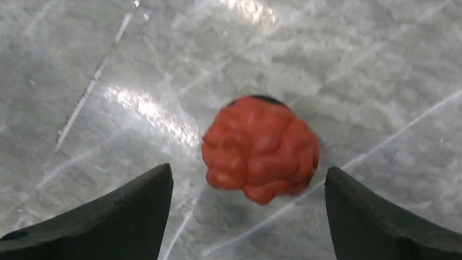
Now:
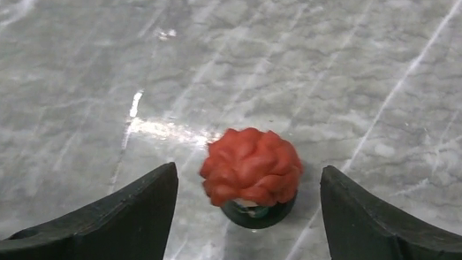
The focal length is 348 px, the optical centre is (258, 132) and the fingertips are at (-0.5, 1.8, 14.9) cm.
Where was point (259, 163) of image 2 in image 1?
[277, 165]
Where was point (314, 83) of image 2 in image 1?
[365, 52]
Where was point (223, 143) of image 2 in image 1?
[242, 123]
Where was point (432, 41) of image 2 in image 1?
out of view
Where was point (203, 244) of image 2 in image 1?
[182, 180]
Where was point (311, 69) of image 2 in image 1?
[370, 33]
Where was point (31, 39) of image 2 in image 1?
out of view
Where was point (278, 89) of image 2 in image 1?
[322, 43]
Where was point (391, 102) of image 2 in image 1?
[439, 110]
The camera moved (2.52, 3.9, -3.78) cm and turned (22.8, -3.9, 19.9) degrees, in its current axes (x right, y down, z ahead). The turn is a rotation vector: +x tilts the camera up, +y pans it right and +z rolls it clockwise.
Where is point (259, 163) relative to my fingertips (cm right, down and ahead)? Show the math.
Match in image 1: (277, 165)
Lens distortion: small
With the camera's turn undone = (277, 165) rotated by (-22.8, 3.9, -19.9) degrees = (342, 302)
Disparity in y = 302 − 163 = 139 px
Pixels from centre = 302 − 132 = 170 px
Depth = (focal length × move down − pixels from centre × move ahead) ÷ disparity = (348 × 3.9 − 170 × (-3.78)) ÷ 139 = (1357.2 − (-642.6)) ÷ 139 = 1999.8 ÷ 139 = 14.4 cm
Right of the camera = (x − centre x) × depth ÷ focal length = (259 − 258) × 14.4 ÷ 348 = 0.0 cm
Down from the camera = (y − centre y) × depth ÷ focal length = (163 − 132) × 14.4 ÷ 348 = 1.3 cm
From the fingertips = (right, down, depth) − fingertips = (0.0, 1.3, 14.4) − (-0.5, 1.8, 14.9) = (0.5, -0.5, -0.5) cm
Would closing now pinch that exact spot? yes
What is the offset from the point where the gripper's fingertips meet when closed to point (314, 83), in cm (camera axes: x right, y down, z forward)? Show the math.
Match in image 1: (365, 52)
Lens distortion: small
With the camera's turn undone = (365, 52) rotated by (-22.8, 3.9, -19.9) degrees = (378, 154)
Disparity in y = 154 − 83 = 71 px
Pixels from centre = 154 − 132 = 22 px
Depth = (focal length × move down − pixels from centre × move ahead) ÷ disparity = (348 × 3.9 − 22 × (-3.78)) ÷ 71 = (1357.2 − (-83.16)) ÷ 71 = 1440.36 ÷ 71 = 20.3 cm
Right of the camera = (x − centre x) × depth ÷ focal length = (314 − 258) × 20.3 ÷ 348 = 3.3 cm
Down from the camera = (y − centre y) × depth ÷ focal length = (83 − 132) × 20.3 ÷ 348 = -2.9 cm
From the fingertips = (right, down, depth) − fingertips = (3.3, -2.9, 20.3) − (-0.5, 1.8, 14.9) = (3.8, -4.7, 5.4) cm
Would closing now pinch that exact spot? no
